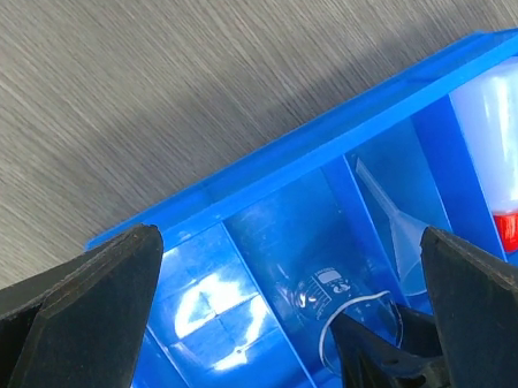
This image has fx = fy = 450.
the funnel @ x=408, y=230 lateral side relative to the gripper:
right
the blue bin @ x=231, y=378 axial distance ahead of gripper:
0.02 m
the blue bin @ x=231, y=378 lateral position vs fingertips:
left by 0.05 m
